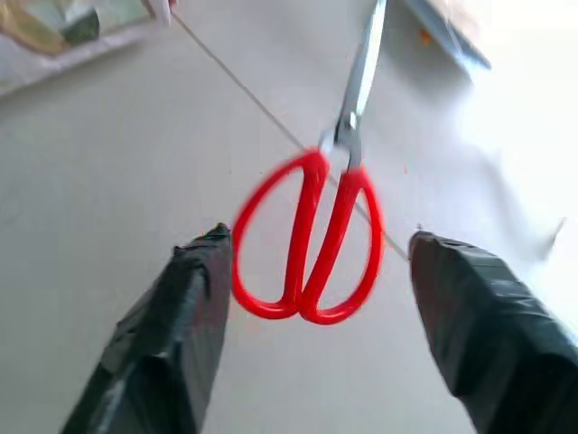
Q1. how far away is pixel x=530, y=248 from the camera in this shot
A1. 31cm

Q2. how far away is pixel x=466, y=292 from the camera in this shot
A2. 7cm

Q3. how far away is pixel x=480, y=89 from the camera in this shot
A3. 32cm

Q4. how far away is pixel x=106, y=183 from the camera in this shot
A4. 20cm

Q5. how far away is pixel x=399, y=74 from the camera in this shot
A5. 29cm

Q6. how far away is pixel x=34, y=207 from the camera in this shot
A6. 18cm

